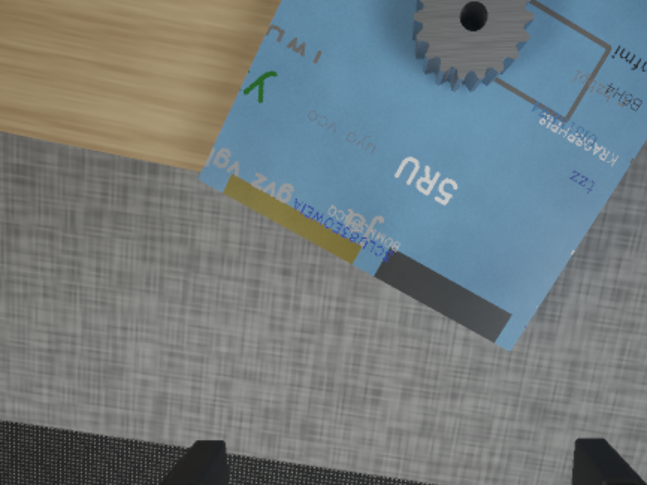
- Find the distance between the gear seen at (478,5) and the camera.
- approximately 15.0 centimeters
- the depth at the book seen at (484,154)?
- approximately 17.4 centimeters
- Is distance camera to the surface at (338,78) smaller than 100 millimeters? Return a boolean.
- false
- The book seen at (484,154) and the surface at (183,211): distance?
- approximately 12.4 centimeters
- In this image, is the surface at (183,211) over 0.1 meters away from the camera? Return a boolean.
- true
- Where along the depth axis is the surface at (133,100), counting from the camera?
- approximately 21.9 centimeters
